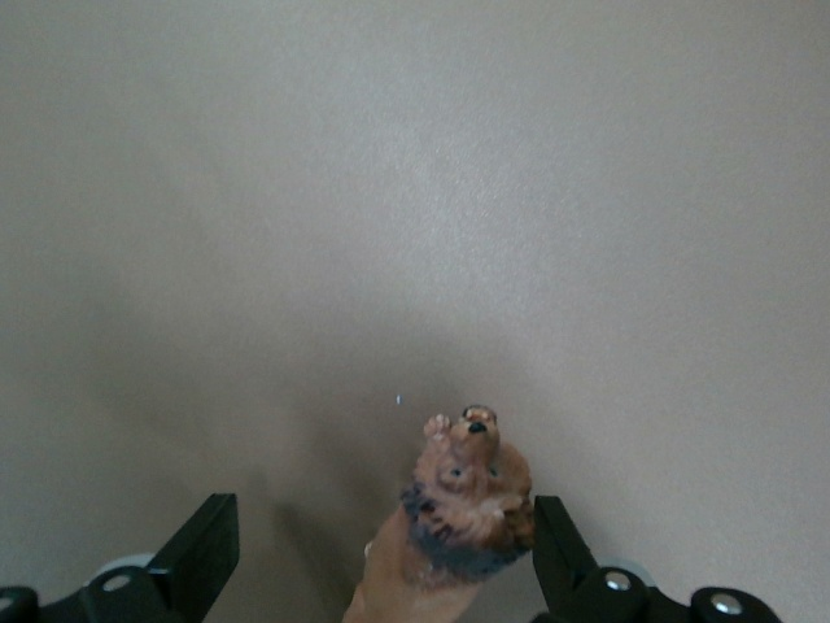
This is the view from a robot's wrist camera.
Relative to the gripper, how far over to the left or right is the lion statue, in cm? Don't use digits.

right: two centimetres

